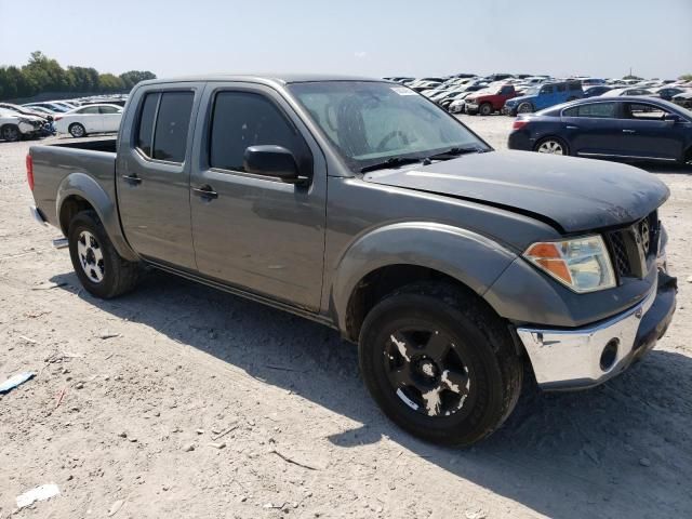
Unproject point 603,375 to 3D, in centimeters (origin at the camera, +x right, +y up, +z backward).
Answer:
(115, -52, -259)

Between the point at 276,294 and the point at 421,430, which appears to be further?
the point at 276,294

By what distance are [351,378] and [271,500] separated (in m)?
1.19

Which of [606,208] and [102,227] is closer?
[606,208]

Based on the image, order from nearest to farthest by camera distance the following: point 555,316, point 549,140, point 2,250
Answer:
point 555,316
point 2,250
point 549,140

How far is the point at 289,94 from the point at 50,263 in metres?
4.27

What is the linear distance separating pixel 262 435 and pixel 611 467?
177cm

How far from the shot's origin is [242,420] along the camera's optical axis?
330 cm

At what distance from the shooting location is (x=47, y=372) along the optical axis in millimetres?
3924

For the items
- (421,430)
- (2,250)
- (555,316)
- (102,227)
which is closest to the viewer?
(555,316)

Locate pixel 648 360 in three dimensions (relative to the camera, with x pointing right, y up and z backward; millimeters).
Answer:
(1965, -657, -3793)

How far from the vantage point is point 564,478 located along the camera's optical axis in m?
2.77

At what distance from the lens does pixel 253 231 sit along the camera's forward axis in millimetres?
3564

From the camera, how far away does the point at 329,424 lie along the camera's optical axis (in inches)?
128

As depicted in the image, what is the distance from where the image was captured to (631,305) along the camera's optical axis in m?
2.64

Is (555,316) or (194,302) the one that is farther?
(194,302)

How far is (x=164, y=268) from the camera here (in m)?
4.48

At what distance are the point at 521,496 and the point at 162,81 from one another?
364cm

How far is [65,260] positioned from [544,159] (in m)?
5.32

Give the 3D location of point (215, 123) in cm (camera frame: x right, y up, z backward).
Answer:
(-86, 89, -384)

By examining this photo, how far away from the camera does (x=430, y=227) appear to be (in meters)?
2.78

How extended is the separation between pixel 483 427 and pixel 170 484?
152cm

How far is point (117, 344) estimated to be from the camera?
432 cm
